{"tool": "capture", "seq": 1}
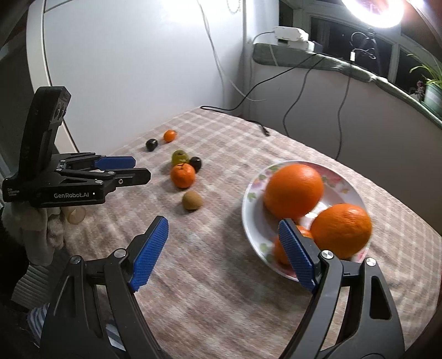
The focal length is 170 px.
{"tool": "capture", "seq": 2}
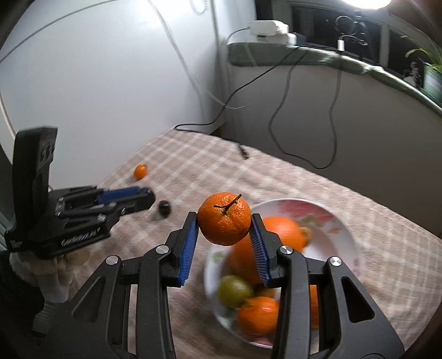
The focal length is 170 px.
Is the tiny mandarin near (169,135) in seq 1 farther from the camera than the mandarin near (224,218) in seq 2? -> Yes
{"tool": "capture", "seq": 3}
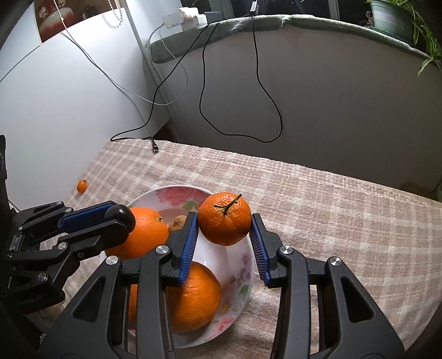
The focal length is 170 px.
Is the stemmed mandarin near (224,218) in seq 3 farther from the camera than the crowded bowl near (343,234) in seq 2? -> No
